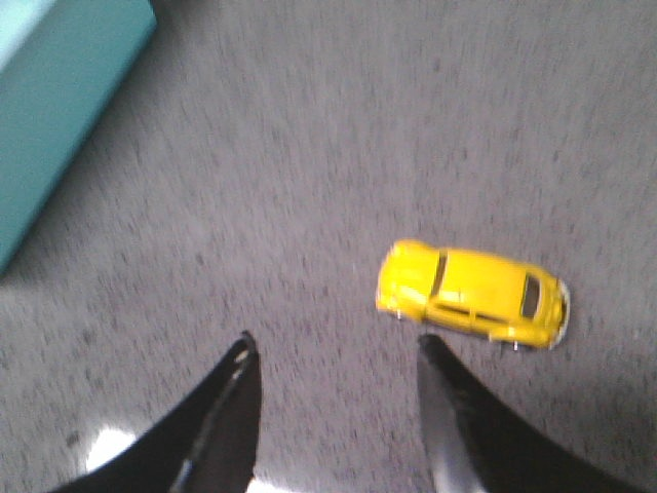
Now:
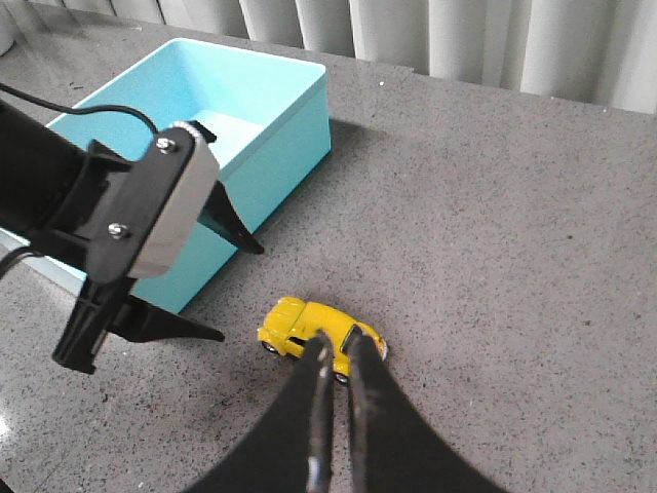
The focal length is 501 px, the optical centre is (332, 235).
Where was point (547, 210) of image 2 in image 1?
[407, 35]
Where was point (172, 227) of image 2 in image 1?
out of view
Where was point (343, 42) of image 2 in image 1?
out of view
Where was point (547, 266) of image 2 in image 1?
[414, 101]
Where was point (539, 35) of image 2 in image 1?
out of view
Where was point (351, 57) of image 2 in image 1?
out of view
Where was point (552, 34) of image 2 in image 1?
out of view
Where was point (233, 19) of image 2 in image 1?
out of view
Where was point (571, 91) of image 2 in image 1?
out of view
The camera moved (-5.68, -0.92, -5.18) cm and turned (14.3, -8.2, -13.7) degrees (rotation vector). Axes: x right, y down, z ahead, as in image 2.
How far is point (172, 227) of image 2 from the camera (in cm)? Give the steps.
In image 1: out of view, so can't triangulate
Depth ≈ 22.5 cm
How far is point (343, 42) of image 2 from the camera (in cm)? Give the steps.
In image 1: out of view, so can't triangulate
Depth ≈ 75.7 cm
